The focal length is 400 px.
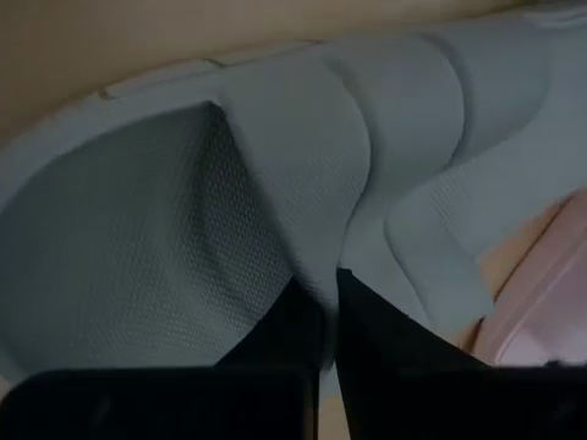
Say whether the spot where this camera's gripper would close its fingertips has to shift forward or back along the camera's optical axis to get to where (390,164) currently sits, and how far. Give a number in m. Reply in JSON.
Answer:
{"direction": "forward", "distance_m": 0.019}

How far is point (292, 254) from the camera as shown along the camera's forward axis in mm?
99

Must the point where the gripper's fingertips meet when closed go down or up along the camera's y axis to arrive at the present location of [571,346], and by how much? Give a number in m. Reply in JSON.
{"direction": "down", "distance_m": 0.066}

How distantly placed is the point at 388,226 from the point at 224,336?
7.6cm

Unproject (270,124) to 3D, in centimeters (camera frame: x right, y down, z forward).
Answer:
(-0.6, -2.5, 10.2)

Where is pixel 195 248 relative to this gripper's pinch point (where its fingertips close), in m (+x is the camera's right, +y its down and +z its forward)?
(-0.039, -0.011, 0.014)

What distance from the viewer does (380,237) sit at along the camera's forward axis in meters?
0.159

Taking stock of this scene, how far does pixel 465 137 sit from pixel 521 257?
137 mm

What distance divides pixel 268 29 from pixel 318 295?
0.071 metres

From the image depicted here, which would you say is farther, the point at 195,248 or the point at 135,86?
the point at 195,248

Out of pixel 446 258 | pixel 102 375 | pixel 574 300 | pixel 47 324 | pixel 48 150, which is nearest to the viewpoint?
pixel 102 375

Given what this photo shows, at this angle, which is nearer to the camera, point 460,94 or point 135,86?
point 135,86

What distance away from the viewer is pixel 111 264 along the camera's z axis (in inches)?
4.53

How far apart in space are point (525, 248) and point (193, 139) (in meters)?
0.221

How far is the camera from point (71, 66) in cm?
8.8

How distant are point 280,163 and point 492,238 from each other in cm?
14.8

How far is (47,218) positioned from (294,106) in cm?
7.0

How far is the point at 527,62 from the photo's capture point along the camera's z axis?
6.03 inches

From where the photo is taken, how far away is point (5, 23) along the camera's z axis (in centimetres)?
7.9

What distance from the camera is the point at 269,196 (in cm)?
9.8

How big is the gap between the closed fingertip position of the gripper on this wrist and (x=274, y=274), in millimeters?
23

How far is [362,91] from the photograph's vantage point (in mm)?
113

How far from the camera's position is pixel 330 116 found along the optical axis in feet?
0.357

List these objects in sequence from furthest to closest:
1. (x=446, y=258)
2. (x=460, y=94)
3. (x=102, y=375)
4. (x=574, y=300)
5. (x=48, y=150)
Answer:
1. (x=574, y=300)
2. (x=446, y=258)
3. (x=460, y=94)
4. (x=48, y=150)
5. (x=102, y=375)

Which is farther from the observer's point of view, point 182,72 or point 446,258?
point 446,258

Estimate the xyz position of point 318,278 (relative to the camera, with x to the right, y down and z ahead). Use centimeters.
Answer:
(0.6, 1.4, 9.6)

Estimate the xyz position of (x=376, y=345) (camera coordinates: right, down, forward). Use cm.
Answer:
(1.4, 2.1, 6.5)
